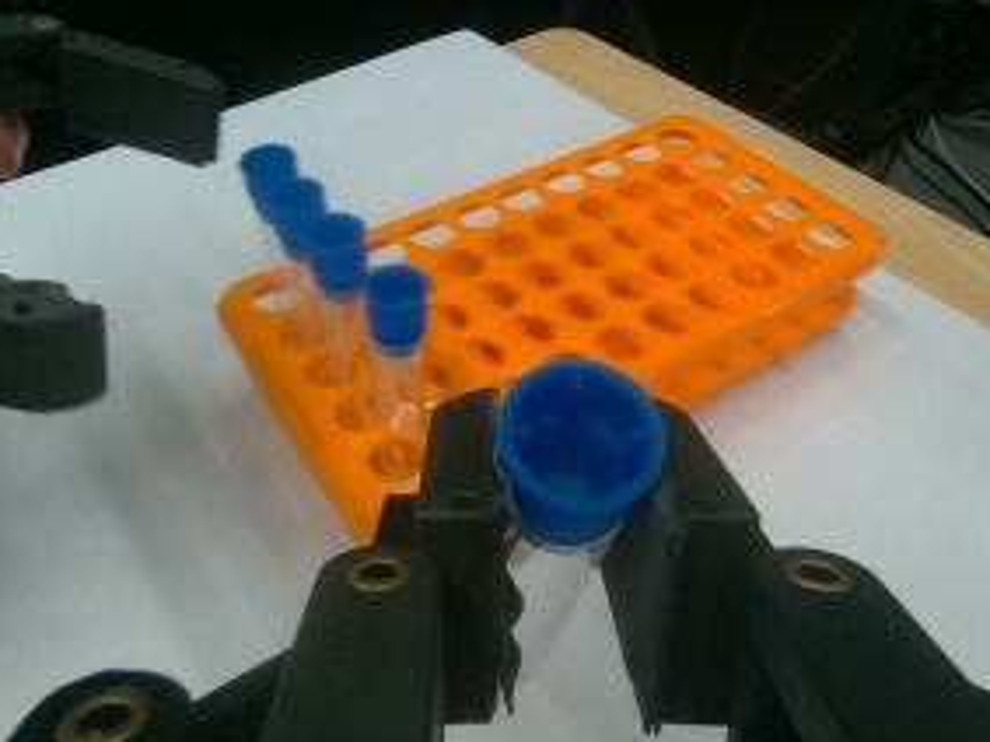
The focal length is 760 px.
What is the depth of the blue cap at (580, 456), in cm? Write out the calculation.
Actual size ≈ 2.1 cm
Opposite edges: (580, 362), (580, 547)
Apparent size = 547 − 362 = 185 px
Distance = focal length × actual size ÷ apparent size = 760 × 2.1 ÷ 185 = 8.6 cm
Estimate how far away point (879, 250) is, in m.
0.301
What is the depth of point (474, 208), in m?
0.324
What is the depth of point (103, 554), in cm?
26.7
